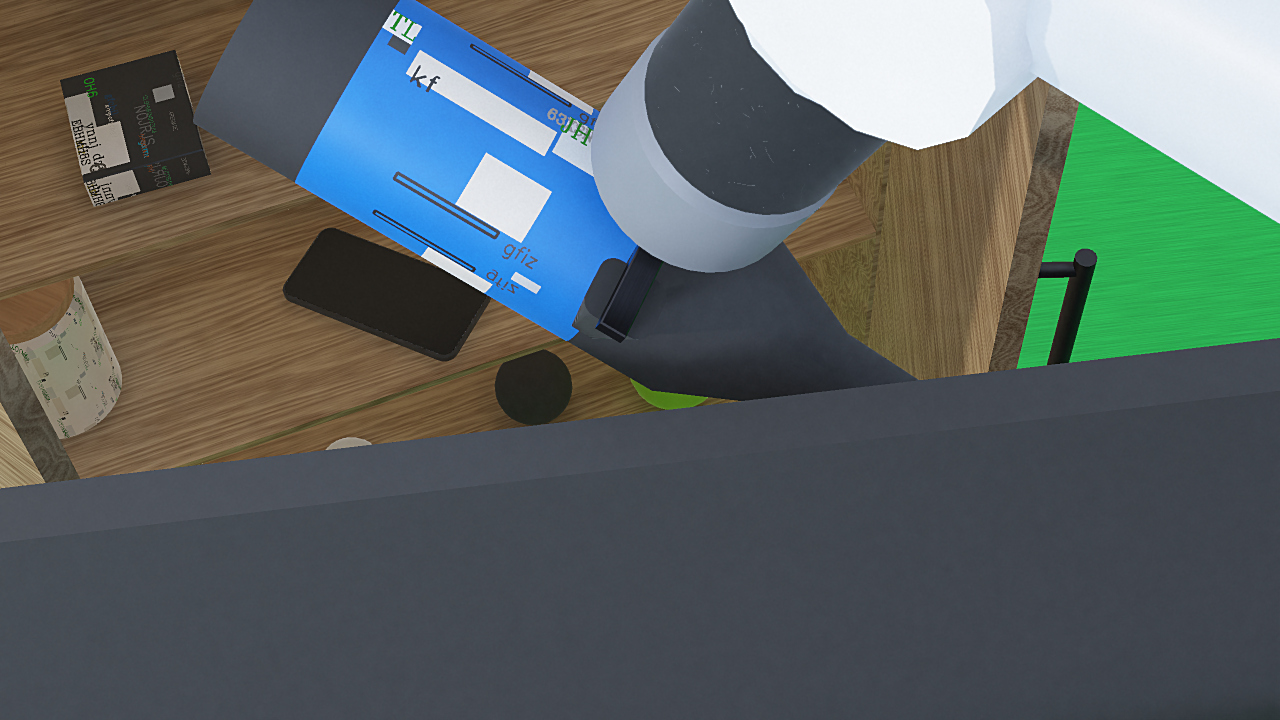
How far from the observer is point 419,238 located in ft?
2.282

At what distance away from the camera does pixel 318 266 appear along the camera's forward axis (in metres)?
1.543

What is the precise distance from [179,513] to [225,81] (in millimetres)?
143

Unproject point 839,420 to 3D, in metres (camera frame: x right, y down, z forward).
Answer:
(0.065, 0.020, 0.660)

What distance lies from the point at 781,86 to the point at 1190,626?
0.374 meters

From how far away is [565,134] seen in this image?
27.10 inches

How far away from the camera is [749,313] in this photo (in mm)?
698

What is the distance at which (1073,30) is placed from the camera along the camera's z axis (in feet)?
1.437

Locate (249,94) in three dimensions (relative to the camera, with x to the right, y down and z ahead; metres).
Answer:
(-0.129, -0.088, 0.672)

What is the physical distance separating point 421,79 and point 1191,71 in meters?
0.321

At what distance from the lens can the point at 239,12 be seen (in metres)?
1.361

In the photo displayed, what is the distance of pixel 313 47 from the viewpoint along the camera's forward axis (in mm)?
668

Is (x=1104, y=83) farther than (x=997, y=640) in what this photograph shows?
No

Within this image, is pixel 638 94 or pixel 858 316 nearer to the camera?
pixel 638 94

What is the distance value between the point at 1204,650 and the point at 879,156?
2.330 feet

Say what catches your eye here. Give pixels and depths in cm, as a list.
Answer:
- bottle [503,192]: 68.0 cm

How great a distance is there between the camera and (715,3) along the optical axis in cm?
55.5

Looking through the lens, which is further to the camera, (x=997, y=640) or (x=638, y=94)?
(x=997, y=640)
